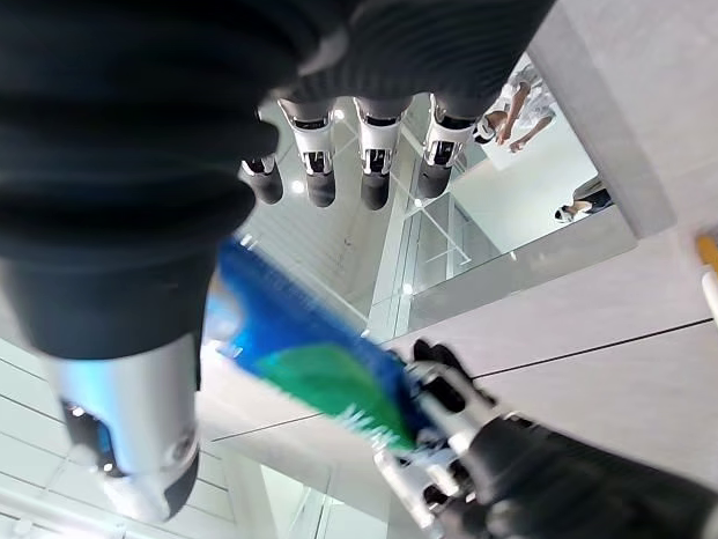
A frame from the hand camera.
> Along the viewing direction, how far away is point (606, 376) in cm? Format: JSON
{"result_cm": 73.1}
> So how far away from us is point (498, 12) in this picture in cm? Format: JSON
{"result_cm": 9.1}
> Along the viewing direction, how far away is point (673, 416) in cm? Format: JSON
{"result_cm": 76.0}
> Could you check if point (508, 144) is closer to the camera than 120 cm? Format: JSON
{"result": true}
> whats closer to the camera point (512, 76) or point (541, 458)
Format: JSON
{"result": "point (541, 458)"}
